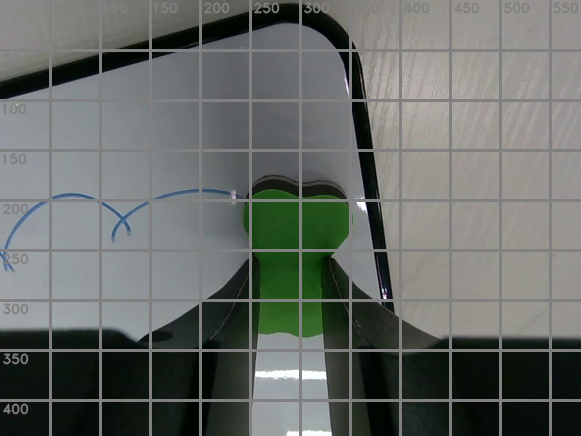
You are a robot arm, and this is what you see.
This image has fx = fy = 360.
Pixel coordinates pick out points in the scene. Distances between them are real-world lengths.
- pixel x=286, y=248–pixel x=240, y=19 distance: 8.5 centimetres
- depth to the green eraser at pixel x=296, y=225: 14.7 centimetres
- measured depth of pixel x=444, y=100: 13.7 centimetres
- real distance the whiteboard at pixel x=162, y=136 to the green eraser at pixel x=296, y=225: 6.3 centimetres
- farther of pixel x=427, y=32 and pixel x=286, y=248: Pixel x=286, y=248
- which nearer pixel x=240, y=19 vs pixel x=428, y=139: Pixel x=240, y=19
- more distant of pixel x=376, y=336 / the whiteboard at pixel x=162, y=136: The whiteboard at pixel x=162, y=136
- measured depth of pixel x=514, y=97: 13.7 centimetres
